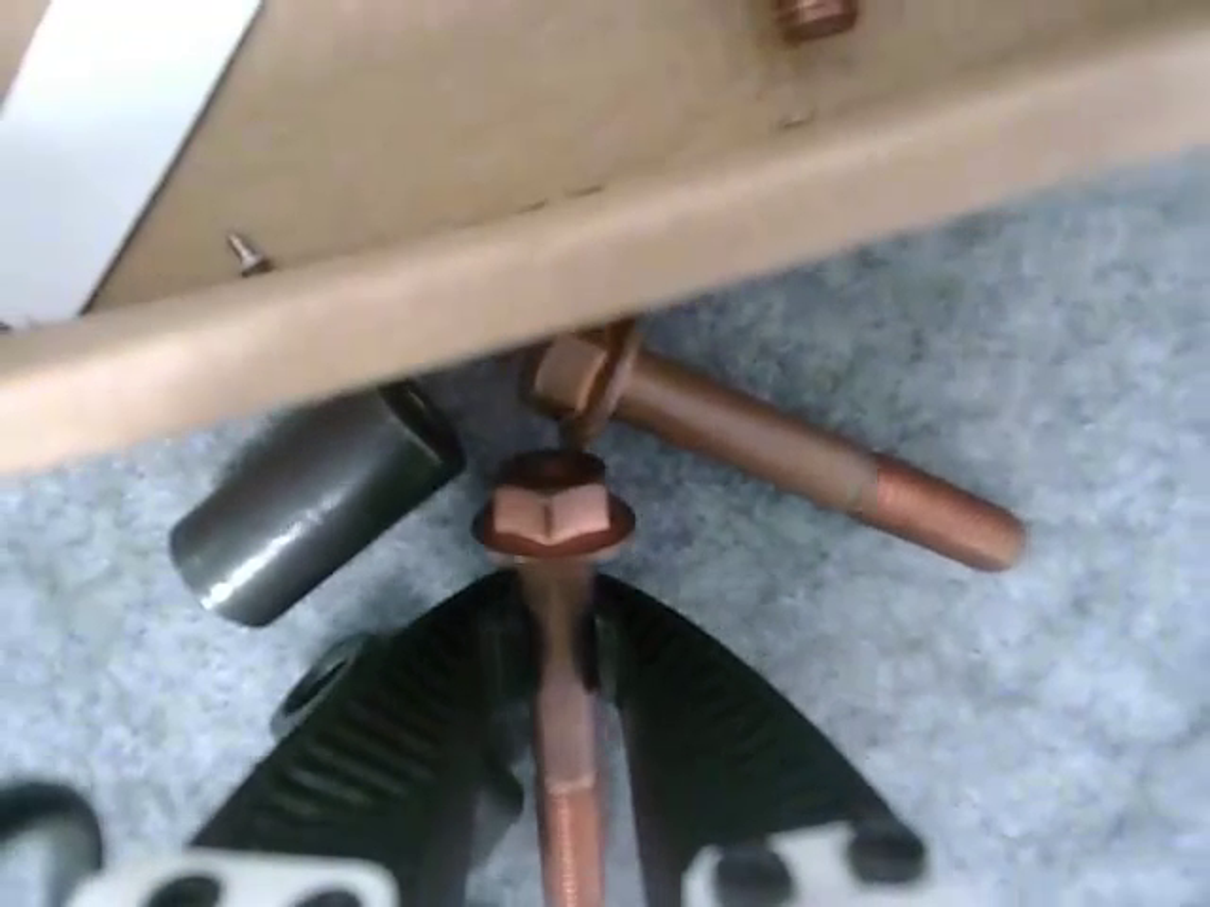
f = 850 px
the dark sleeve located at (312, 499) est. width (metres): 0.018
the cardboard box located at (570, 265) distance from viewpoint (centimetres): 4.5
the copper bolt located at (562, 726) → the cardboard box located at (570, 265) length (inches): 3.3
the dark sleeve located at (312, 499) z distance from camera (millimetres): 102
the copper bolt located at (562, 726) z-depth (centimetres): 11.5
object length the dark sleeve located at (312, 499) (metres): 0.037
